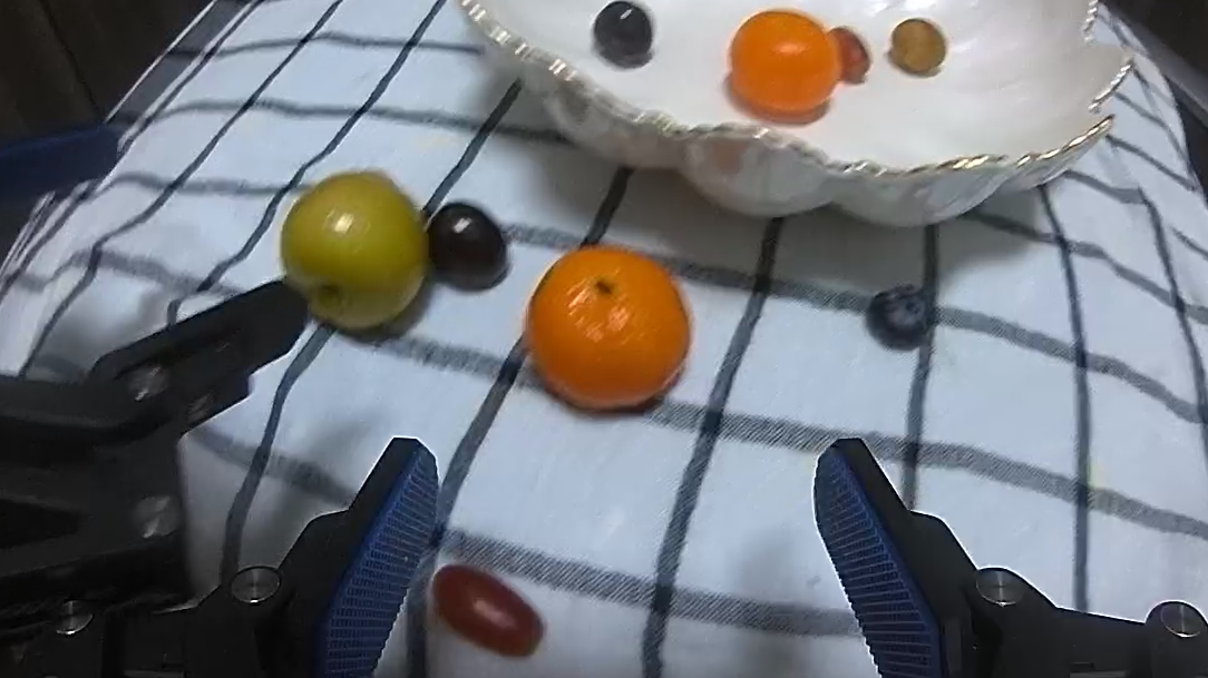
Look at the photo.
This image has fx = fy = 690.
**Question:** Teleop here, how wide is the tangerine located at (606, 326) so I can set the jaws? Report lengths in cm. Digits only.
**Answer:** 4.5

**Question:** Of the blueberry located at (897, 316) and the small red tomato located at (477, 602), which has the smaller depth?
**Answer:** small red tomato

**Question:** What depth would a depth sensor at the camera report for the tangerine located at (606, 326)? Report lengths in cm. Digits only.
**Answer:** 17.8

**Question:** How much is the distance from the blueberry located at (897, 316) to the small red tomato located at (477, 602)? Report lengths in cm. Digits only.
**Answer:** 14.9

